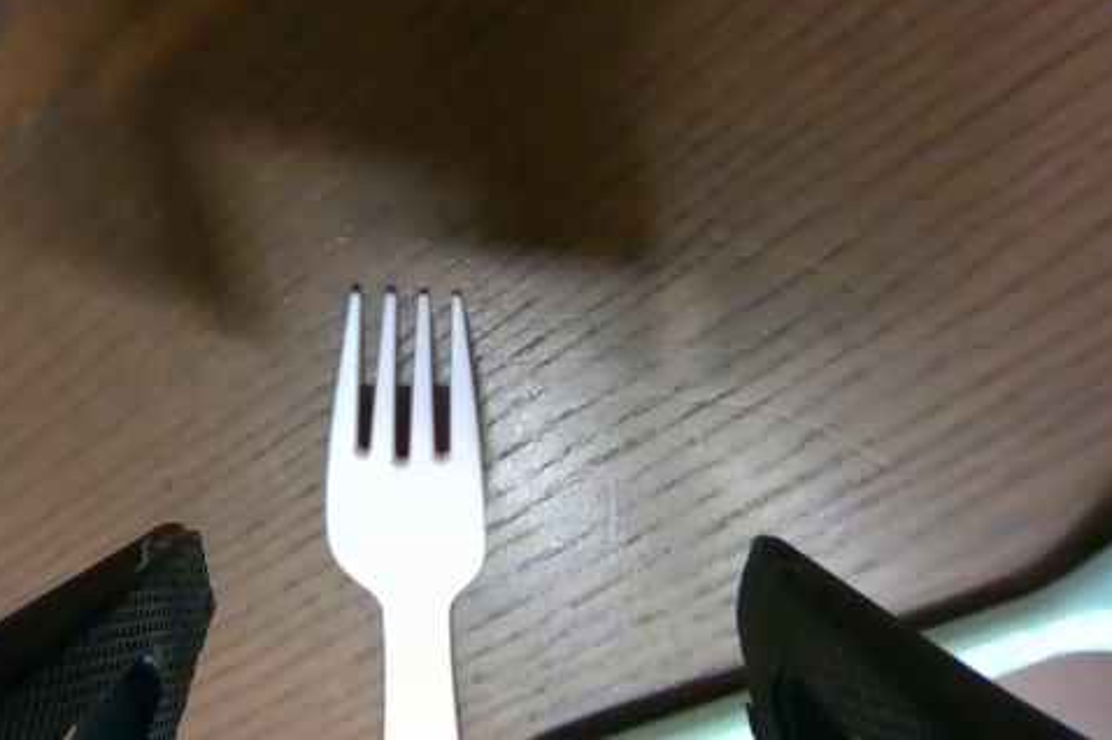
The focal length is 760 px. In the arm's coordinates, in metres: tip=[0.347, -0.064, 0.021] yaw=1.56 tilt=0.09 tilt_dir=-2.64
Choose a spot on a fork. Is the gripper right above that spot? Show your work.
Fork: pixel (405, 503)
Spot straight below the gripper: (470, 488)
Error right in the image ≈ -0.010 m
Error up in the image ≈ -0.003 m
Image right, in the arm's axes = (cos(yaw), sin(yaw)) = (cos(1.56), sin(1.56)) = (0.011, 1.000)
Image up, in the arm's axes = (-sin(yaw), cos(yaw)) = (-1.000, 0.011)
Move = error right × image right + error up × image up = -0.010 × (0.011, 1.000) + (-0.003) × (-1.000, 0.011) = (0.003, -0.010) m
Goal = tip + move = (0.347, -0.064) + (0.003, -0.010) = (0.350, -0.074) m
Distance to move = √(0.003² + (-0.010)²) = 0.010 m
Lined up (within 0.02 m)? 0.010 < 0.02, so yes
